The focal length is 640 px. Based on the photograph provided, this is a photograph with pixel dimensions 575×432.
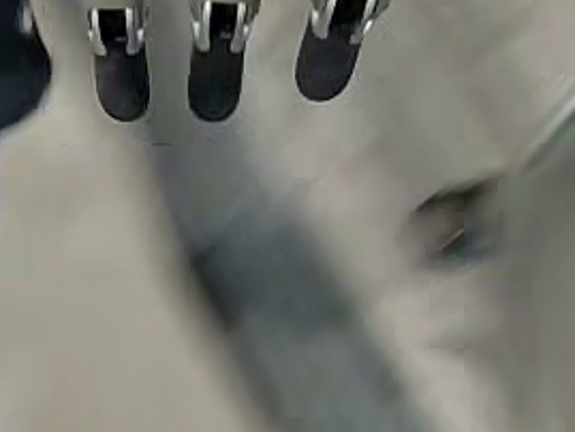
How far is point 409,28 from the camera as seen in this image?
0.573m

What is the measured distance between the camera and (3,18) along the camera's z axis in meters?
0.052

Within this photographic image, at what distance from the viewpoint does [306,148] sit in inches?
22.06

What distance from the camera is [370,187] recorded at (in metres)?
0.549

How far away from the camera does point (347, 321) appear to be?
1.741ft

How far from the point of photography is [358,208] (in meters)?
0.546
